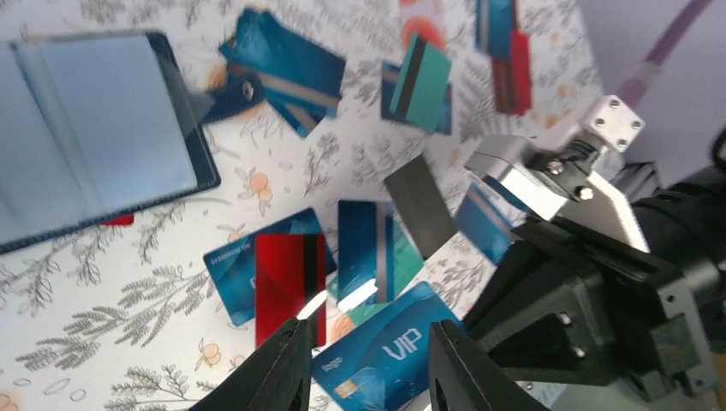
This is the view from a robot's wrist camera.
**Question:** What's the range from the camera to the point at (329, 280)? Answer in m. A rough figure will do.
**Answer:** About 0.29 m.

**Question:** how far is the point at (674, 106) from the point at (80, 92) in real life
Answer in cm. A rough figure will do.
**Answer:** About 71 cm.

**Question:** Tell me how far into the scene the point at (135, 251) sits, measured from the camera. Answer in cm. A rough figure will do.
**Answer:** About 22 cm.

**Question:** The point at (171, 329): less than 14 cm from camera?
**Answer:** No.

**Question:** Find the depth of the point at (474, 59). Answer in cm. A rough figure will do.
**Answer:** About 39 cm.

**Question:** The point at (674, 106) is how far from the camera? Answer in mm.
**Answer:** About 545 mm.

